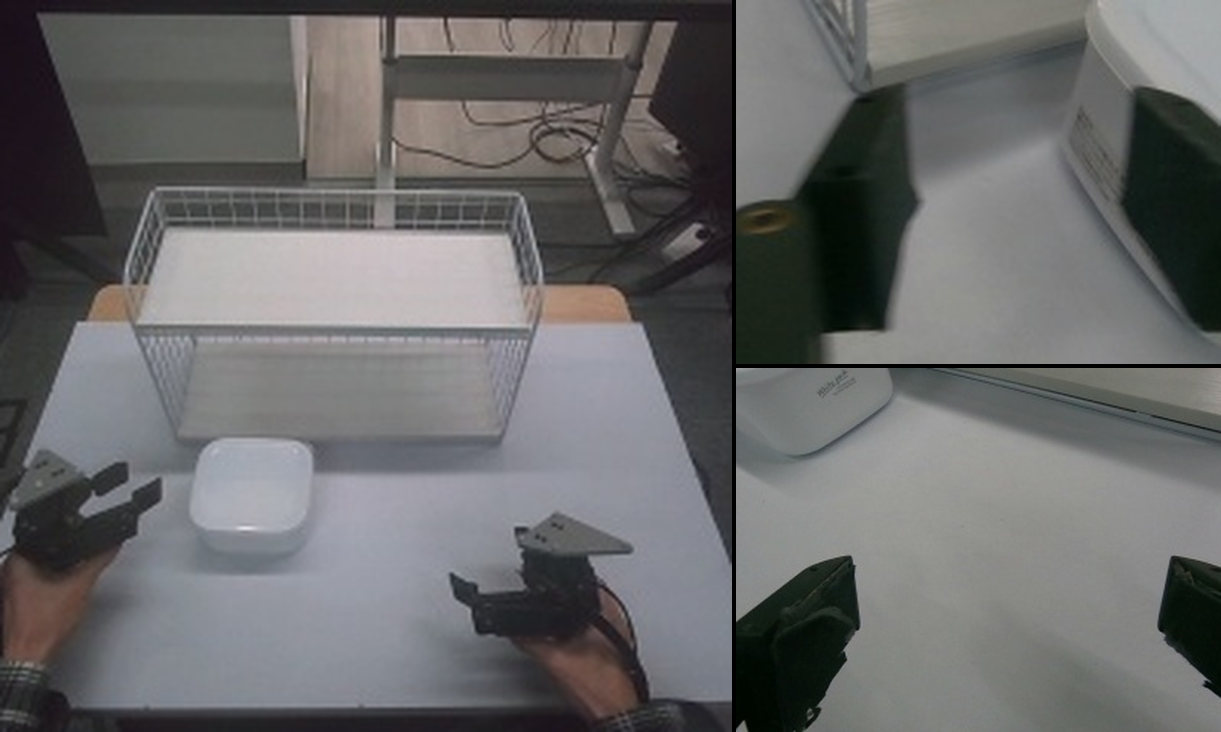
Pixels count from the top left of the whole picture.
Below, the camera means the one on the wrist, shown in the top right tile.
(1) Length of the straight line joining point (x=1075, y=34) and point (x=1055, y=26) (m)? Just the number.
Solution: 0.013
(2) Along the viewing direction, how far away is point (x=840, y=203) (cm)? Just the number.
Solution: 8.1
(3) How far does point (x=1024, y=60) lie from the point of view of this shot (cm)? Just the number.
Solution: 23.3
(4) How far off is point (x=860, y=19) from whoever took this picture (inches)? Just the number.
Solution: 7.2
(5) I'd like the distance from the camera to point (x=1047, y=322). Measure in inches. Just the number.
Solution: 6.3
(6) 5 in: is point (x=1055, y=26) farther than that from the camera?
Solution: yes
